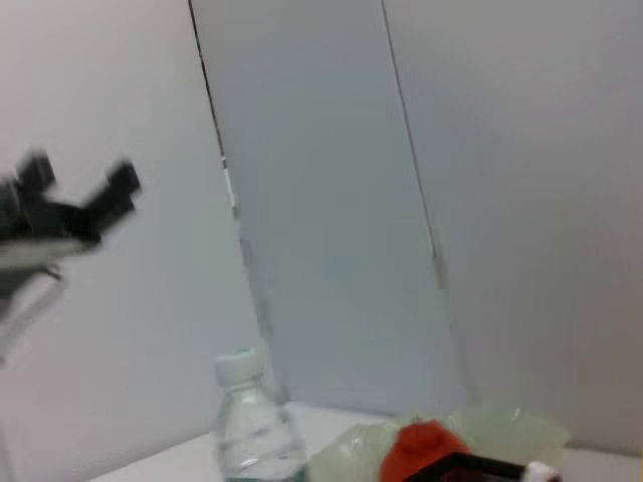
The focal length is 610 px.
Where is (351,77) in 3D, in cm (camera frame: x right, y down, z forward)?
(2.8, -20.1, 74.5)

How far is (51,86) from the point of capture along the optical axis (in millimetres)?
879

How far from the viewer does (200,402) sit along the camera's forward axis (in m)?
0.945

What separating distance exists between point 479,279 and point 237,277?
0.472 meters

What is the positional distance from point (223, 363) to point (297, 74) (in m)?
0.510

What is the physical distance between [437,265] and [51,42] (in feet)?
2.106

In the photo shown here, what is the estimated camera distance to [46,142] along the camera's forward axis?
2.847 ft

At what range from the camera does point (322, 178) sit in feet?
2.681

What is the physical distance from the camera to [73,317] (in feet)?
2.830

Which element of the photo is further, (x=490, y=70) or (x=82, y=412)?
(x=82, y=412)

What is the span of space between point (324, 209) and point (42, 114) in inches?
16.64

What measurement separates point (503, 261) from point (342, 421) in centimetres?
35.9

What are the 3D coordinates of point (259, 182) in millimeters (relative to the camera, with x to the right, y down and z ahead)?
(-106, -93, 935)

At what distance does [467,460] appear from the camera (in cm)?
33.5

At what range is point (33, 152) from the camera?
85.8cm

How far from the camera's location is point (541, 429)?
513mm

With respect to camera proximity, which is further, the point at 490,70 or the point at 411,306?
the point at 411,306

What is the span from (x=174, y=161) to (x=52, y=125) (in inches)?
7.00

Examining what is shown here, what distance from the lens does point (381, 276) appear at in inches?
29.84

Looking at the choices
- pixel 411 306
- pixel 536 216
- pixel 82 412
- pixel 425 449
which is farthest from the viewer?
pixel 82 412

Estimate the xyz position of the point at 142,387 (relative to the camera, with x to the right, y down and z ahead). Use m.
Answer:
(-0.274, 0.213, 0.902)

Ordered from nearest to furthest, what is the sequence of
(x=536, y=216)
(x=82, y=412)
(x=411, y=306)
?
(x=536, y=216) → (x=411, y=306) → (x=82, y=412)

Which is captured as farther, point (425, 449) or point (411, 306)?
point (411, 306)
